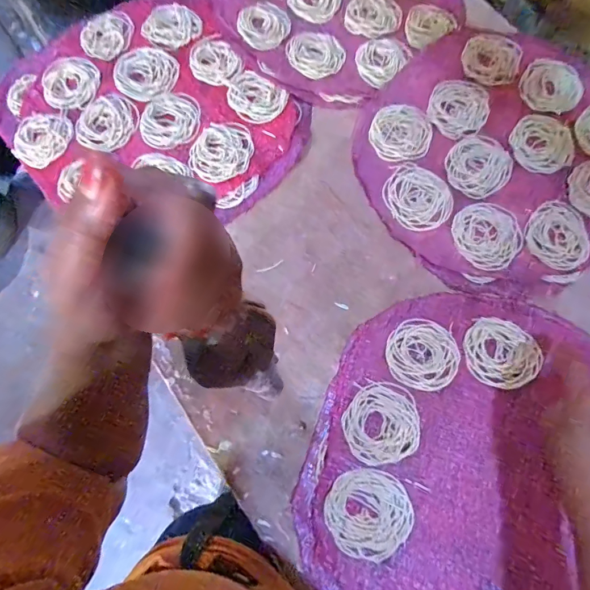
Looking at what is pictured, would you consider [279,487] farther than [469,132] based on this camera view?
No

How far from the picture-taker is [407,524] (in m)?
0.424

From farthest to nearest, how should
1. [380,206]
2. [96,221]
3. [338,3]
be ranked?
[338,3] > [380,206] > [96,221]

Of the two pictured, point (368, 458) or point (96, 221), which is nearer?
point (96, 221)

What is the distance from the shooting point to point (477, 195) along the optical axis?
498 millimetres

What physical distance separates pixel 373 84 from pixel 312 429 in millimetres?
433

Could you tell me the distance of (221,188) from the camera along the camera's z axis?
0.488 metres

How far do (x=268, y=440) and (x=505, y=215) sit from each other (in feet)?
1.227

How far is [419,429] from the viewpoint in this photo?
0.439m

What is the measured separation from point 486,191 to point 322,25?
0.312 m

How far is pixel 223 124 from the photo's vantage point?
0.502 meters

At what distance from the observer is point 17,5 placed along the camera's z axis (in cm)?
109.7

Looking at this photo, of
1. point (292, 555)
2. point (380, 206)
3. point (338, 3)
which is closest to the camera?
point (292, 555)

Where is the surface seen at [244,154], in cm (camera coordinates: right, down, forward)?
(-6.3, -17.5, 50.0)

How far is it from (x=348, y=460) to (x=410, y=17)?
0.570 m

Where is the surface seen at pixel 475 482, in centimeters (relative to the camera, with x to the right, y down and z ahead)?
(17.7, 18.2, 43.1)

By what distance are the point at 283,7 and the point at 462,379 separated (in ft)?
1.743

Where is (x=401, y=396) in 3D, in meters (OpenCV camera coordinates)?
(0.110, 0.104, 0.447)

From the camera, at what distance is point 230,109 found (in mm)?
506

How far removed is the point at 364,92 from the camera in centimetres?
52.5

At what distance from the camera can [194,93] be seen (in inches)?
20.03

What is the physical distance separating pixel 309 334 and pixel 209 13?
0.455m
